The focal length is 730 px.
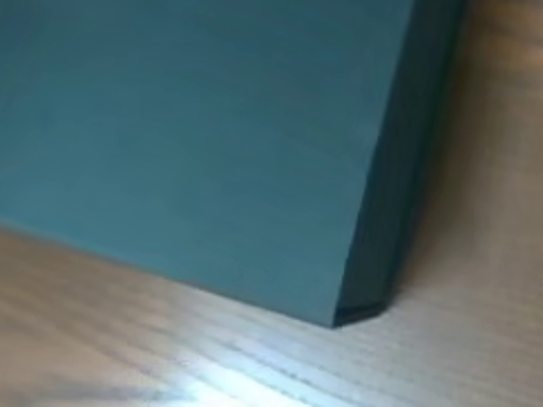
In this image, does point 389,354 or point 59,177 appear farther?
point 389,354

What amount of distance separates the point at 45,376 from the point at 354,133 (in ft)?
0.747

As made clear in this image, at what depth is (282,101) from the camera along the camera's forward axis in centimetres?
25.7

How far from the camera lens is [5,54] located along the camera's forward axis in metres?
0.304

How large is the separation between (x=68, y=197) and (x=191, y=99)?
62mm

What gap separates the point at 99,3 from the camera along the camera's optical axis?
0.289 m

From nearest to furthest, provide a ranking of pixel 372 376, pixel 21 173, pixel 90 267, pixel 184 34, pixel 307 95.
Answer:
pixel 307 95, pixel 184 34, pixel 21 173, pixel 372 376, pixel 90 267

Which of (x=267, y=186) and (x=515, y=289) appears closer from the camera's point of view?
(x=267, y=186)

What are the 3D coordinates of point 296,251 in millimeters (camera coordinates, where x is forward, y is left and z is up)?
(251, -9, -17)

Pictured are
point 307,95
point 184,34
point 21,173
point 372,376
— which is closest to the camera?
point 307,95

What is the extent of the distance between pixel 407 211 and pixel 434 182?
2.1 centimetres

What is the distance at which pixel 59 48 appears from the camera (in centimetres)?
29.4

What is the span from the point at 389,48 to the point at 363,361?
0.144m

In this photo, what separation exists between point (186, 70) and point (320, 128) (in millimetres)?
57

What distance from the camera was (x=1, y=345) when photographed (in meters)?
0.394

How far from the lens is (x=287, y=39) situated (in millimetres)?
259

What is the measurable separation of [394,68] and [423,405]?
0.494 ft

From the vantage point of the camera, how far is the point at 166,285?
1.182 feet

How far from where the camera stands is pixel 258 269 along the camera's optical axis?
25.5 cm

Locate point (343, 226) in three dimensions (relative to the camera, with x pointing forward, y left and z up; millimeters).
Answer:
(245, -25, -8)

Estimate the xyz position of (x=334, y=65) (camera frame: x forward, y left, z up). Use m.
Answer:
(0.251, -0.022, 0.047)

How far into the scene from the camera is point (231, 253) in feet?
0.851
